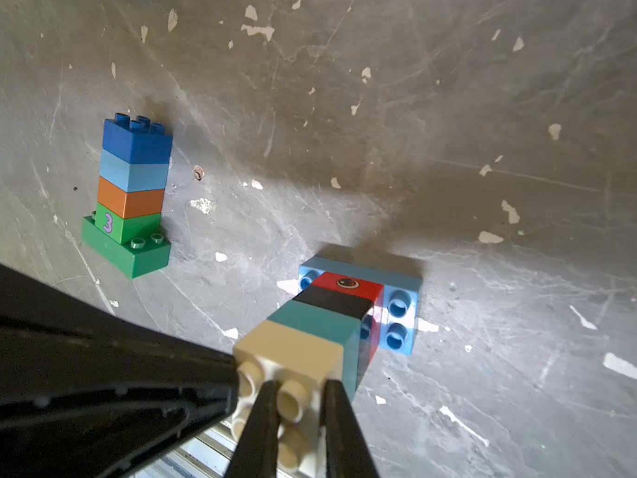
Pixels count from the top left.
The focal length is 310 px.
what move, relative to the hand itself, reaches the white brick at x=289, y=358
Left by 2 mm / up by 16 mm / back by 0 mm.
